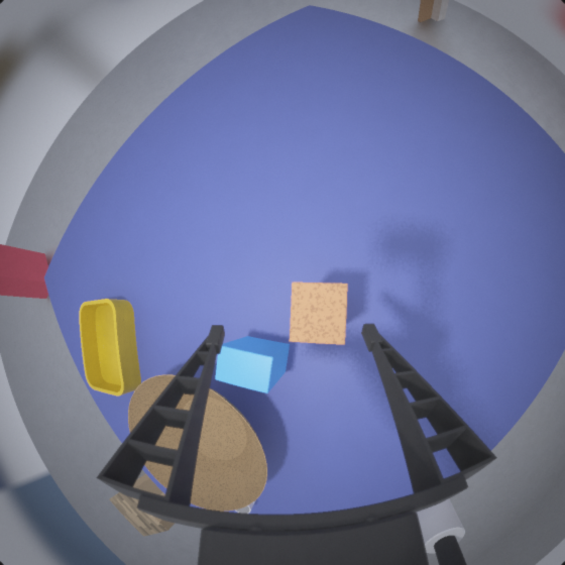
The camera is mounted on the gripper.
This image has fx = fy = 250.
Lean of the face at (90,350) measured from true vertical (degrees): 0
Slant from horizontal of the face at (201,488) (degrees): 56
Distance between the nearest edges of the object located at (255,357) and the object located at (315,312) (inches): 1.5
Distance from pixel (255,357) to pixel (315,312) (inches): 4.0
